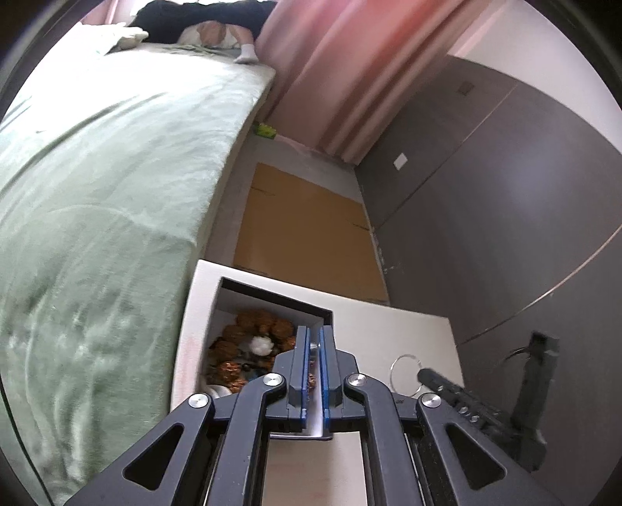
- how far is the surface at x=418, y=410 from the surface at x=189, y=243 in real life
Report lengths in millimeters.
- Approximately 268 millimeters.
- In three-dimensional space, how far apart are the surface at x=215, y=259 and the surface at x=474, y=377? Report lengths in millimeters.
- Straight line: 935 millimeters.
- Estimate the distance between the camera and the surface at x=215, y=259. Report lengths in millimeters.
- The camera is 750 millimeters from the surface at x=215, y=259.
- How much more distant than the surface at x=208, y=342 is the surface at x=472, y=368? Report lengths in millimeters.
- The surface at x=472, y=368 sits 418 millimeters further back.
